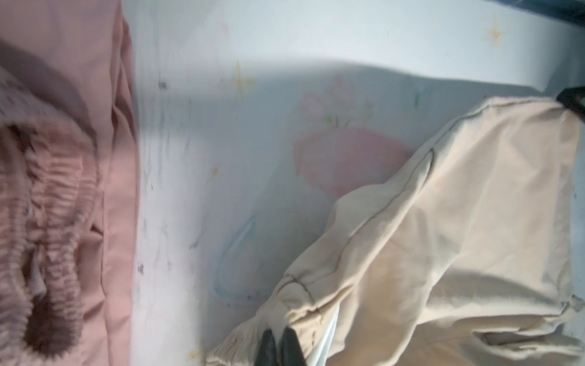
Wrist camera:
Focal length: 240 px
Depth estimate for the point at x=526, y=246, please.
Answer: Somewhere near 29.5 cm.
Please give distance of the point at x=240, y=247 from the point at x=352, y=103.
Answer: Looks like 17.2 cm.
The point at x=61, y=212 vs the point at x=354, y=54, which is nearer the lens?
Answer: Going with the point at x=61, y=212.
